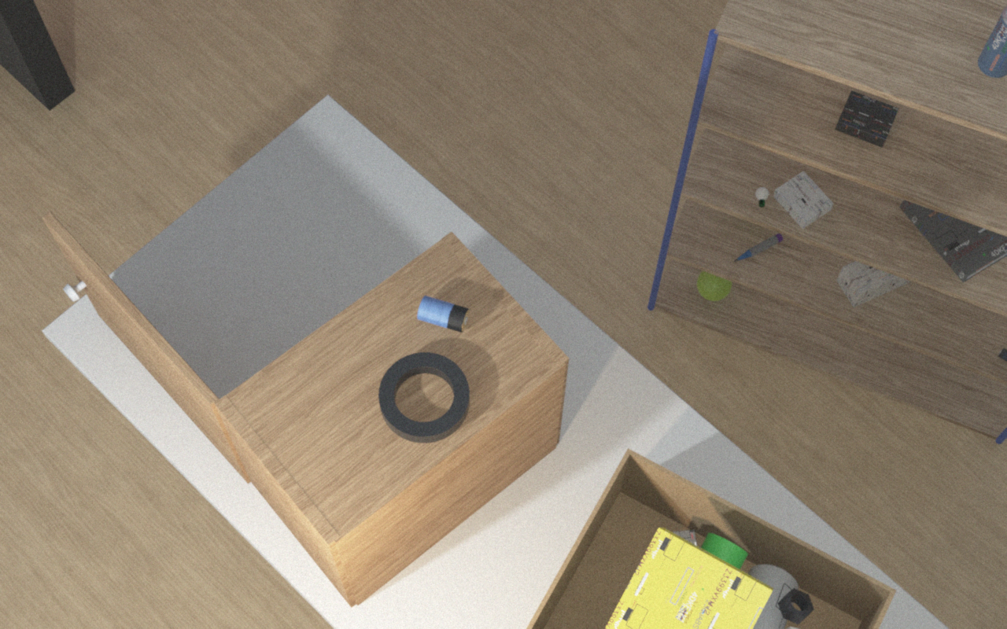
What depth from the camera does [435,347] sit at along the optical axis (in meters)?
1.913

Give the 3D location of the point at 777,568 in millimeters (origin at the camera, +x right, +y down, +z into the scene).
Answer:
(376, 348, 2011)

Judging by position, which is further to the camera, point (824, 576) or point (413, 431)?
point (824, 576)

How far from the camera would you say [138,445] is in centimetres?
316.9

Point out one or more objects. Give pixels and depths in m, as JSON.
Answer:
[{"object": "nut", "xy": [800, 601], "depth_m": 1.978}]

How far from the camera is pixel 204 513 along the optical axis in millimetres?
3106

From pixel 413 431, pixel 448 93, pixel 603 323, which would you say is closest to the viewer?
pixel 413 431

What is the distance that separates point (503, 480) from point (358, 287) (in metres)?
0.406

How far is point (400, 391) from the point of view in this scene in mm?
1887

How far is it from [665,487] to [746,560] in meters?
0.186

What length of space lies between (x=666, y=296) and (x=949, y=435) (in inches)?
27.01

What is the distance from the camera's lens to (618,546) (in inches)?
83.86

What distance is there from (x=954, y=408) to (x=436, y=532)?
1556 millimetres

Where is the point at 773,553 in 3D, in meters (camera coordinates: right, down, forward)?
(0.376, 0.332, 2.042)

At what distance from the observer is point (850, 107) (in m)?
2.584

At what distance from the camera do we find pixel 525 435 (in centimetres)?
202.8

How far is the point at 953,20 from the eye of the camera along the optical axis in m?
2.385

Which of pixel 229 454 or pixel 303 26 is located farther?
pixel 303 26
